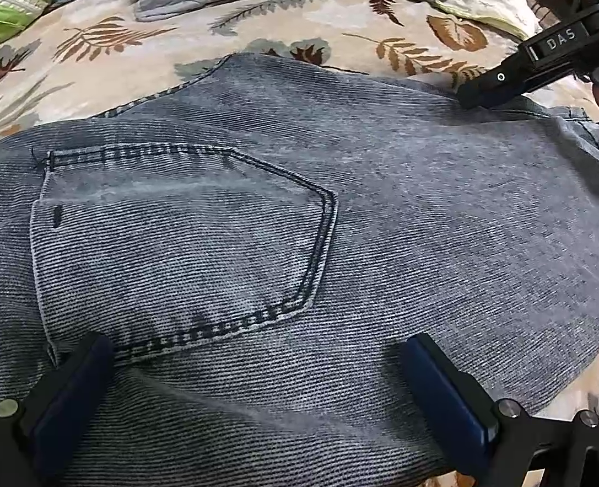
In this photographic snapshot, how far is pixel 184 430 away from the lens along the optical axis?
3.20 inches

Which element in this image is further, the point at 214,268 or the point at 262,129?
the point at 262,129

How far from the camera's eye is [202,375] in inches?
3.84

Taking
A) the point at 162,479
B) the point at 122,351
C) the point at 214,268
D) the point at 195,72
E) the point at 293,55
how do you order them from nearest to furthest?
the point at 162,479
the point at 122,351
the point at 214,268
the point at 195,72
the point at 293,55

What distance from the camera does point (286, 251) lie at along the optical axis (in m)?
0.13

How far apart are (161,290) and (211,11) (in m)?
0.40

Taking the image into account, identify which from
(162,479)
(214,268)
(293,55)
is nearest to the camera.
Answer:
(162,479)

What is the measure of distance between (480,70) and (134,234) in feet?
1.09

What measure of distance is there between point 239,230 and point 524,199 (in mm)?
165

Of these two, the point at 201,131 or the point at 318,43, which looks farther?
the point at 318,43

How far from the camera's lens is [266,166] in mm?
158

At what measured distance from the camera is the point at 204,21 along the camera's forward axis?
1.067 ft

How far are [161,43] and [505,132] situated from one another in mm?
325

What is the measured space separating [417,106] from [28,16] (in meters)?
0.52

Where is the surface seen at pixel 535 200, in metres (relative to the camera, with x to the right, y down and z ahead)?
(0.146, -0.025, 0.170)

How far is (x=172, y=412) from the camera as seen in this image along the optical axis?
8.6 cm

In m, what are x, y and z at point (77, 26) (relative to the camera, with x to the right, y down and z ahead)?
(-0.291, -0.300, 0.316)

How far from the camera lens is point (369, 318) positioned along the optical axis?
121 mm

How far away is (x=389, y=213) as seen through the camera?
15.3 cm

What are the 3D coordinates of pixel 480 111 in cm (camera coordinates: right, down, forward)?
(14.3, -9.9, 22.0)

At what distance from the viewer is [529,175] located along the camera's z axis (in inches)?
7.17

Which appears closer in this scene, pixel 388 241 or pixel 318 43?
pixel 388 241

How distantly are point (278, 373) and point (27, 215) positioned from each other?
0.11 m
